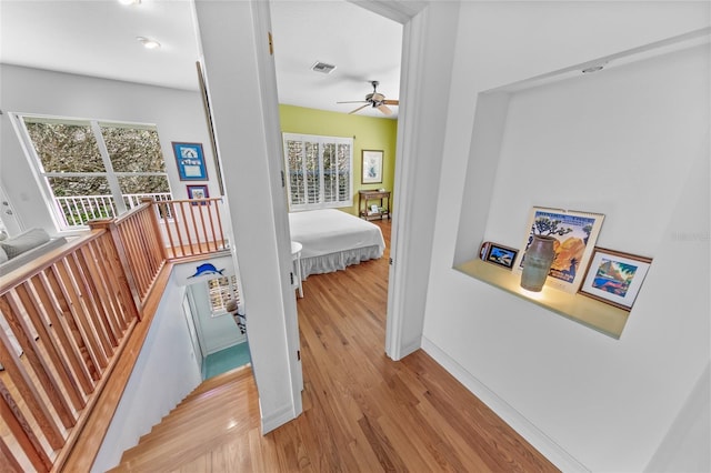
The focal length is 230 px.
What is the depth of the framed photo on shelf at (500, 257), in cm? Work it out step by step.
Edge pixels: (485, 249), (517, 258)
Actual size ≈ 21.7 cm
Size in pixels = sqrt((517 - 485)^2 + (258 - 249)^2) = 33 px
Depth = focal length * actual size / size in pixels = 230 * 21.7 / 33 = 151.2 cm
